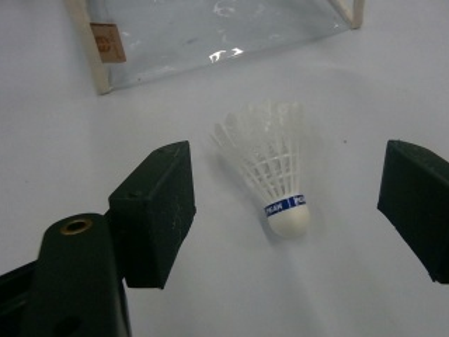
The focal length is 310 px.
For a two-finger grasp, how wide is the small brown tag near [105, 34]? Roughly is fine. The small brown tag near [105, 34]: about 18 mm.
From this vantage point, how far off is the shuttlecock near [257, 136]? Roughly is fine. 189 mm or so.
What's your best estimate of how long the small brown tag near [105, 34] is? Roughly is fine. Estimated 29 mm.
